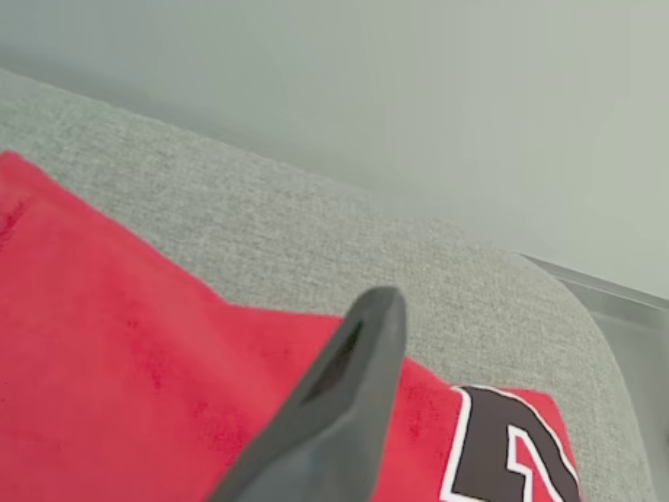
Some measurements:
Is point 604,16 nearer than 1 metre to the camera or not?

Yep

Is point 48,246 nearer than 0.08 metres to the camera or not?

Nope

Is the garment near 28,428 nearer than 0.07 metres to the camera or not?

Nope

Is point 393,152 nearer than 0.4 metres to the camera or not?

Nope

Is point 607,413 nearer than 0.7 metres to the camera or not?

Yep

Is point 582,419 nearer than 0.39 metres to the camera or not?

Yep

